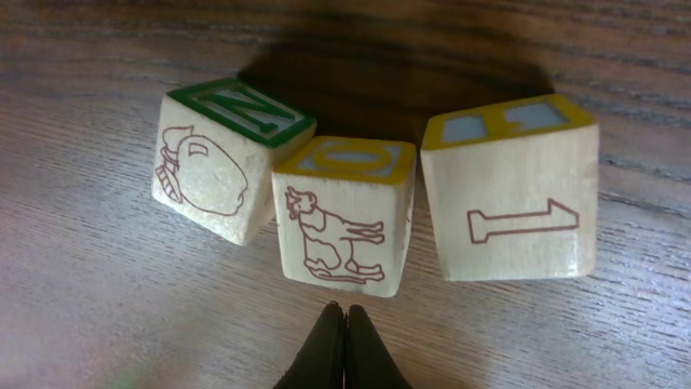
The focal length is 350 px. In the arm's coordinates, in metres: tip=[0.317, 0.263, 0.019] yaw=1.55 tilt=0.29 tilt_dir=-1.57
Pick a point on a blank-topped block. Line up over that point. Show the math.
Blank-topped block: at (510, 151)
Going straight down, the gripper lands at: (366, 262)
Gap right in the picture ≈ 0.032 m
Gap up in the picture ≈ 0.052 m
Picture right, in the arm's axes = (cos(yaw), sin(yaw)) = (cos(1.55), sin(1.55)) = (0.021, 1.000)
Picture up, in the arm's axes = (-sin(yaw), cos(yaw)) = (-1.000, 0.021)
Move = gap right * picture right + gap up * picture up = 0.032 * (0.021, 1.000) + 0.052 * (-1.000, 0.021) = (-0.051, 0.033) m
New position = tip + move = (0.317, 0.263) + (-0.051, 0.033) = (0.266, 0.296) m
Distance to move = sqrt((-0.051)^2 + 0.033^2) = 0.061 m
Lined up already (within 0.02 m)? 0.061 >= 0.02, so no
